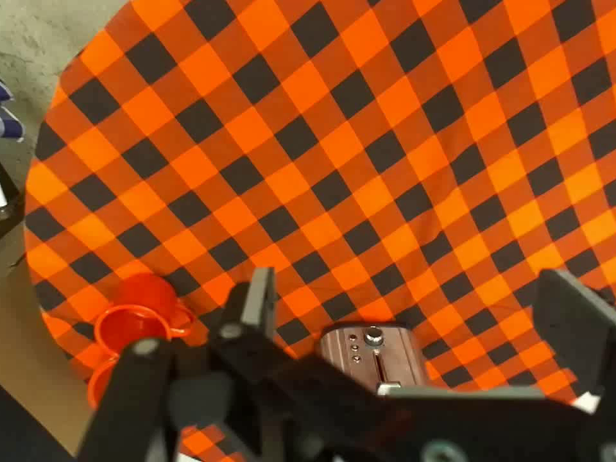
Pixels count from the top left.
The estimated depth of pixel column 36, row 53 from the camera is 116.7 centimeters.
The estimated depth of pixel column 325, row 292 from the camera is 67.7 centimeters.
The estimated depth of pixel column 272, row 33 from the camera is 50.4 centimeters.
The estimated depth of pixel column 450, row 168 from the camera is 58.9 centimeters.
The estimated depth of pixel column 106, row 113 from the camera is 54.0 centimeters.
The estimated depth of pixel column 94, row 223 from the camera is 60.8 centimeters.
